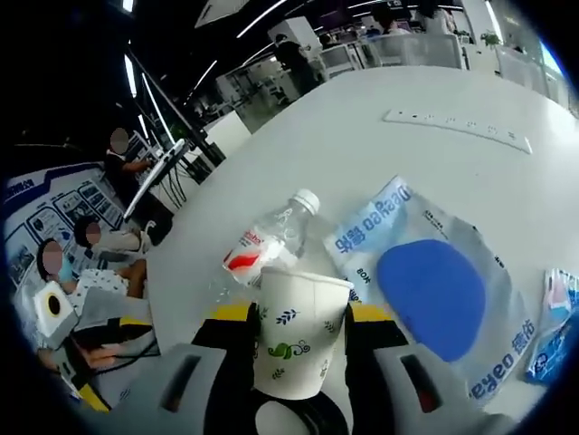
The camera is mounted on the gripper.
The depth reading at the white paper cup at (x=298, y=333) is 0.086 meters.
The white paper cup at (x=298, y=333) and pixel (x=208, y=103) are 5.467 meters apart.
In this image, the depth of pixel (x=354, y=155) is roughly 0.271 meters.
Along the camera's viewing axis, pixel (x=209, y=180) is 0.515 meters out.
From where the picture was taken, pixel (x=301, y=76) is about 2.653 meters away.
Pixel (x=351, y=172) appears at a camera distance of 0.250 meters.
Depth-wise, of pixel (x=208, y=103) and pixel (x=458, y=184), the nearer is pixel (x=458, y=184).
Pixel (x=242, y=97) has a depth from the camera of 4.021 meters.
